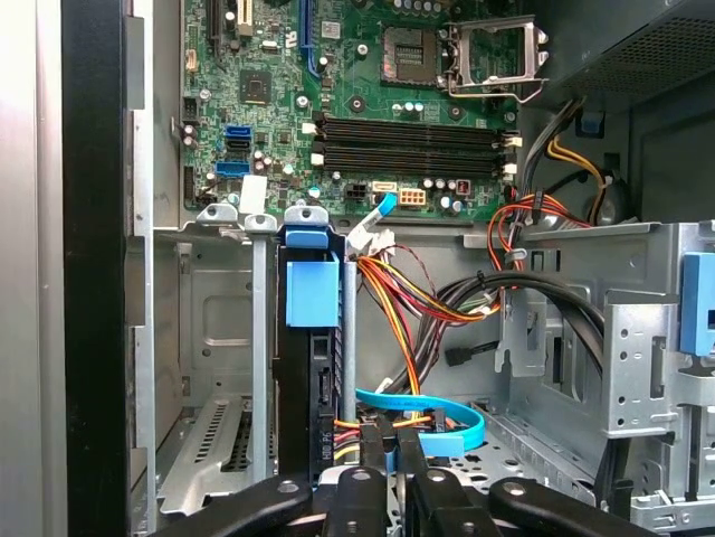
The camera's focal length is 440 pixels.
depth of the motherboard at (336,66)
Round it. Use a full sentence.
The distance from the camera to the motherboard at (336,66) is 31 centimeters.

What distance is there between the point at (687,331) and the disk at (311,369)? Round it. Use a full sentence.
The disk at (311,369) lies at a distance from the point at (687,331) of about 17 centimeters.

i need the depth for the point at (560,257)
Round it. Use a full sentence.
The distance between the lens and the point at (560,257) is 30 centimeters.

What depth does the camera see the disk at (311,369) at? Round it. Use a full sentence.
The disk at (311,369) appears at a camera distance of 18 centimeters.

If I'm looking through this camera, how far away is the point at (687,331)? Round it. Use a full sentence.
The estimated depth of the point at (687,331) from the camera is 20 centimeters.

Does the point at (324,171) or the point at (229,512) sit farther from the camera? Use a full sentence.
Seen from the camera, of the point at (324,171) and the point at (229,512) the further one is the point at (324,171).

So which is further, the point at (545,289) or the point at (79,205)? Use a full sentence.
Of the point at (545,289) and the point at (79,205), the one with the larger depth is the point at (545,289).

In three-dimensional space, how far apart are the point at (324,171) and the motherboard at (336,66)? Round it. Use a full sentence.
A string stretched from the point at (324,171) to the motherboard at (336,66) would measure 8 centimeters.

